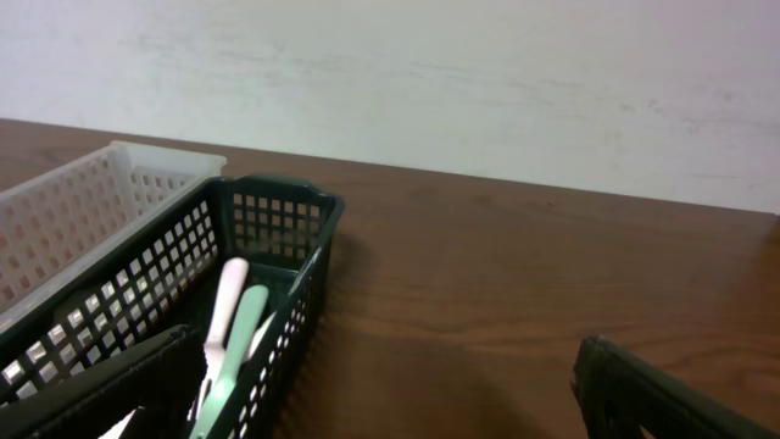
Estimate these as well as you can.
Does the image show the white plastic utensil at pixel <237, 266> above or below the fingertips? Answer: In the image, the white plastic utensil at pixel <237, 266> is above the fingertips.
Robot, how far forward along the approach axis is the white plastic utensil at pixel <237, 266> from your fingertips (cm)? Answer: About 25.3 cm, forward only.
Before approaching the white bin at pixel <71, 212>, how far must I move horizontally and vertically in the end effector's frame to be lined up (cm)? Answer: In gripper coordinates, pointing the fingers straight at the white bin at pixel <71, 212> calls for a shift of 29.0 cm to the left and 7.3 cm down.
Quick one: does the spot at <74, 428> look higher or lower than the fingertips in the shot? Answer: The spot at <74, 428> is lower in the shot.
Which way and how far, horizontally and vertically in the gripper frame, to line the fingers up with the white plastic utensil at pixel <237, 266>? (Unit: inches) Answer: It's 5.7 in to the left and 5.1 in down in the gripper's frame.
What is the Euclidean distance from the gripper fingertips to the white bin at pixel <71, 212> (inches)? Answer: About 15.4 in straight-line.
